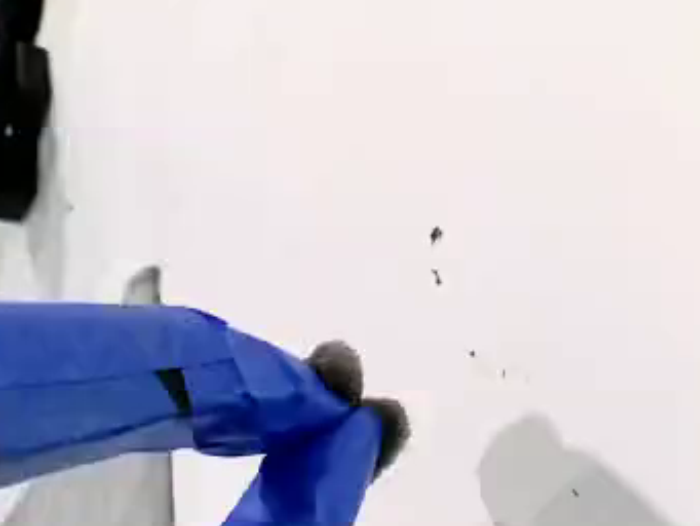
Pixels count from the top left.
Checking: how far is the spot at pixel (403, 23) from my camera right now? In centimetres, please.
20.5
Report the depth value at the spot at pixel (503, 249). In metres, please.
0.158
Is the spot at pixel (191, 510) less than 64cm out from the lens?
yes
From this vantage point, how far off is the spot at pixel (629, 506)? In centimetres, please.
12.1
